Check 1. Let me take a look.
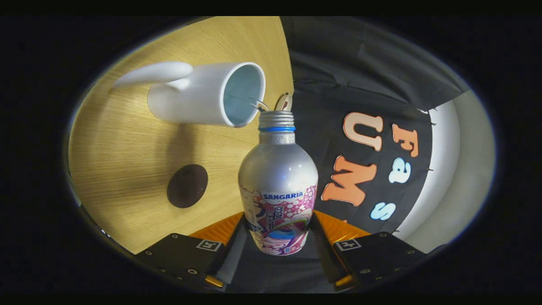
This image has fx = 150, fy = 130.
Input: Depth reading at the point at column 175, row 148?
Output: 0.186 m
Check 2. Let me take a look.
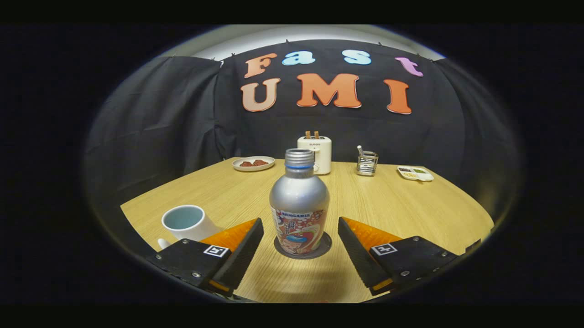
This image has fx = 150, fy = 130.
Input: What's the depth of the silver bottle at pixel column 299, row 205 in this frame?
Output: 0.150 m
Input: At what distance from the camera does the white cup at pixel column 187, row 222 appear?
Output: 0.176 m
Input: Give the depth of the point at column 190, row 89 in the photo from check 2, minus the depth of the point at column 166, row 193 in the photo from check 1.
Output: 0.582 m
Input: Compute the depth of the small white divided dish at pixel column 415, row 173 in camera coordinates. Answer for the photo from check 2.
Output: 0.518 m
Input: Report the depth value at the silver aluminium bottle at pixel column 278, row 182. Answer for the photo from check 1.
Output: 0.097 m
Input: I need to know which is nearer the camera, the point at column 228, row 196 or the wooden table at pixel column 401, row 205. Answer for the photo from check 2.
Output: the wooden table at pixel column 401, row 205
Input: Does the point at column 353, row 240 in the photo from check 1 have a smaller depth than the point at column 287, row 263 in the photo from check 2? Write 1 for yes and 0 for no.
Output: 1
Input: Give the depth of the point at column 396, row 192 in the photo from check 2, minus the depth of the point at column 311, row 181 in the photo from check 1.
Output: 0.296 m
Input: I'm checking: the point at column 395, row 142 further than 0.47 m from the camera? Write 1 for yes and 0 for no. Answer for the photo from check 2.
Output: 1
